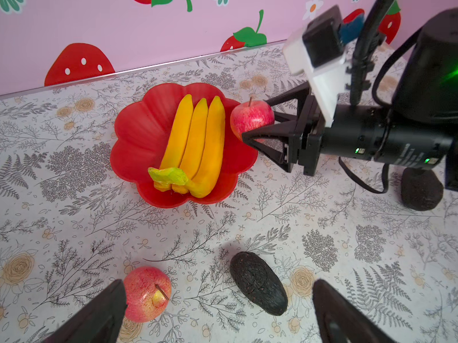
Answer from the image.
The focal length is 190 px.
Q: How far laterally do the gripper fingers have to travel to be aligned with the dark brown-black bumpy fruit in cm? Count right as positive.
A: +4.9
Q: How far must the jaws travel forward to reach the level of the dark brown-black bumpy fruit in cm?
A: 10.5
